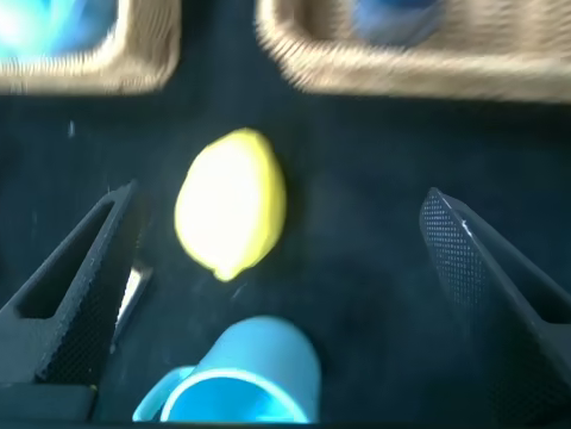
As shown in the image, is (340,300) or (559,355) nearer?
(559,355)

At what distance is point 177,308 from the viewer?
0.926 feet

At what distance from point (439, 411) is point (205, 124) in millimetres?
248

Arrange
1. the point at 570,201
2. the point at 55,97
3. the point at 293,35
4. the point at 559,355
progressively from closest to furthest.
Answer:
the point at 559,355 < the point at 293,35 < the point at 570,201 < the point at 55,97

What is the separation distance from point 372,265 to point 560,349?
179mm

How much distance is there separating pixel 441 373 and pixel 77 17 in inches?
12.09

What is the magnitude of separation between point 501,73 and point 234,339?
0.20 m

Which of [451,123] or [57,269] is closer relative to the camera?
[57,269]

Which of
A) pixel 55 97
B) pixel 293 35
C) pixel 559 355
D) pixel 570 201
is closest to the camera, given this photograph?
pixel 559 355

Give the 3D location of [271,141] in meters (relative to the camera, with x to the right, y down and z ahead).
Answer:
(-0.010, -0.048, 0.257)

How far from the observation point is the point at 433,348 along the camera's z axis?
0.847 feet

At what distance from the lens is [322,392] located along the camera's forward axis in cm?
27.4

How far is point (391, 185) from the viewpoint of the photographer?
0.811 feet

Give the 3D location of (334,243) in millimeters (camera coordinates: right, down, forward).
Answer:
(32, 19, 258)

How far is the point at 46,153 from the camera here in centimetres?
28.4

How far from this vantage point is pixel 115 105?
27.0 centimetres

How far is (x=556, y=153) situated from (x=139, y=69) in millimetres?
249

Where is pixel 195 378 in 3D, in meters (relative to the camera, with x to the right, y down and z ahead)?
(-0.045, 0.081, 0.188)

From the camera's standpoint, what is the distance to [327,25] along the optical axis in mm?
244

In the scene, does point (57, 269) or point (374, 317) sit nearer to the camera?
point (57, 269)

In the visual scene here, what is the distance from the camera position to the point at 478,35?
23.5 cm

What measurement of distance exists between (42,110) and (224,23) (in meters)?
0.16

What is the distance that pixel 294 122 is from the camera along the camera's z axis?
25.3cm
